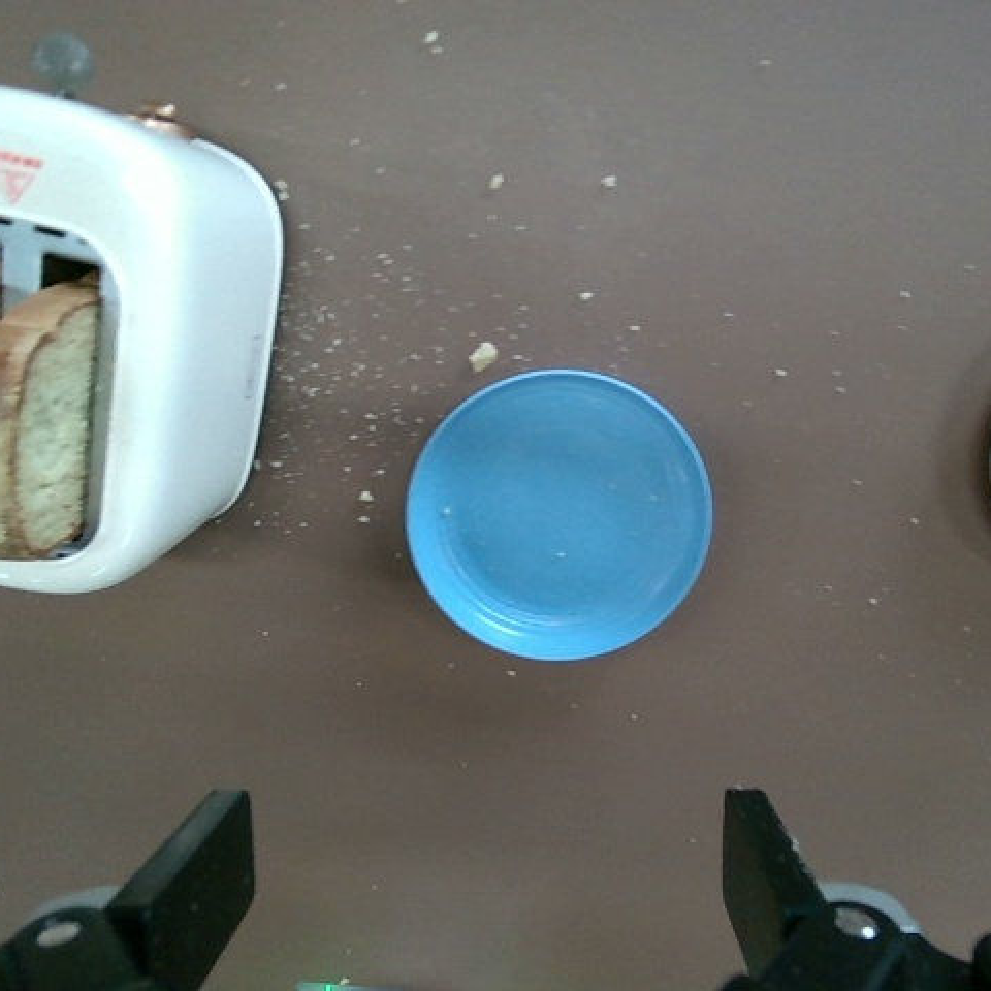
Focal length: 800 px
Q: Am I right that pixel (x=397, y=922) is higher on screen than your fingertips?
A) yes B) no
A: B
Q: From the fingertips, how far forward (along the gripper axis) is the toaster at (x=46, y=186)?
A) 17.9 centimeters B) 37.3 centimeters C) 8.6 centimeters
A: A
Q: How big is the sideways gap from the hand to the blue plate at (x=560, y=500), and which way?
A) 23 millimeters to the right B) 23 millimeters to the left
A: A
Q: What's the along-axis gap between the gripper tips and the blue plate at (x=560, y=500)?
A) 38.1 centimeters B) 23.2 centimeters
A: A
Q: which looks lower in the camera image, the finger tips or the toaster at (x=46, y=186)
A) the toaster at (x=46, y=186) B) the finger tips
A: B
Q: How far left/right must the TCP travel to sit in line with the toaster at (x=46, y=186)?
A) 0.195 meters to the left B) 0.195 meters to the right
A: A
